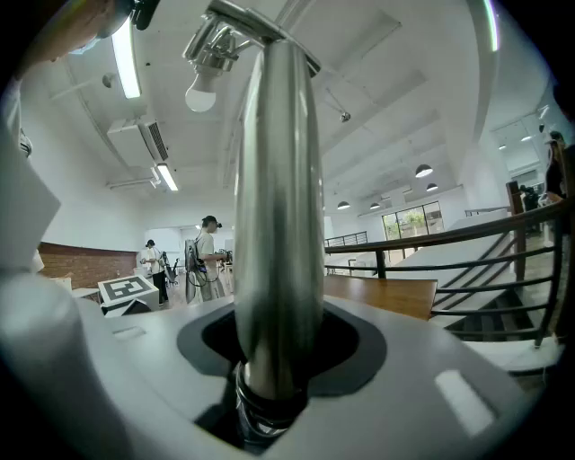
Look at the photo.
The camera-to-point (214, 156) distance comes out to 9.2 feet.
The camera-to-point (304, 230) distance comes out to 0.2 feet.
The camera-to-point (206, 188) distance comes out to 13.6 feet.
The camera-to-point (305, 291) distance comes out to 0.2 feet.
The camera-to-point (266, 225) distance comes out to 0.2 feet.
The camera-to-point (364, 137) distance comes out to 10.0 feet.
